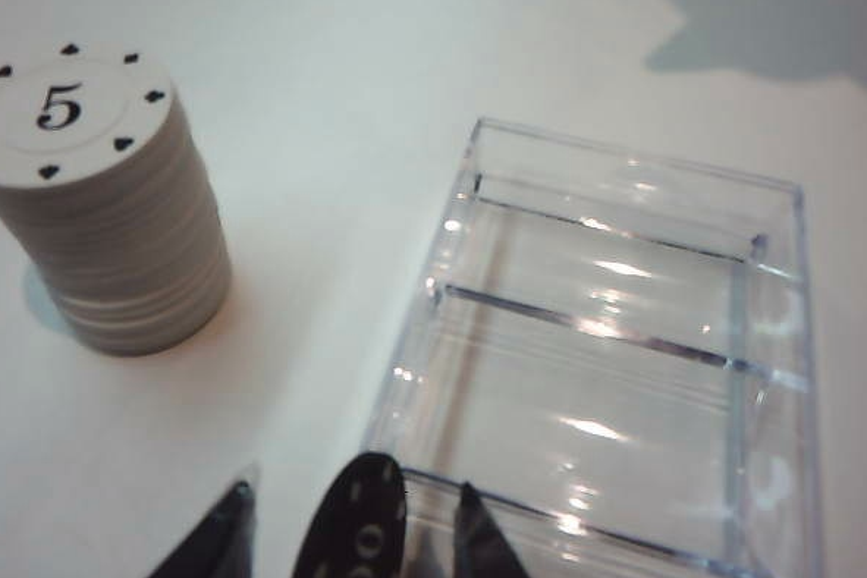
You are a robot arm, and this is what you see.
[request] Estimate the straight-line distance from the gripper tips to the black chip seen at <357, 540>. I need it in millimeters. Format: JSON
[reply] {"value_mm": 6}
